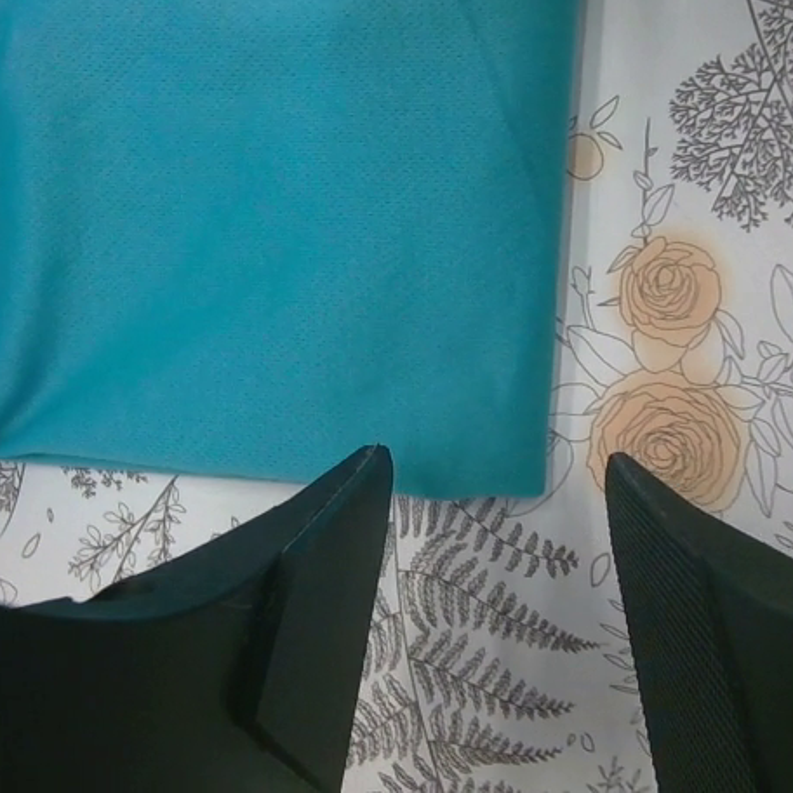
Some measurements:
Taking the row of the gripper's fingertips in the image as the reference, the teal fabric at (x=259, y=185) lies above it.
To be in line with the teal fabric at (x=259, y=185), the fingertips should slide 6.1 centimetres left.
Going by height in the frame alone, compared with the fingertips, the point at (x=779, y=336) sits higher.
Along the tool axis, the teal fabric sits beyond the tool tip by 7.1 centimetres.
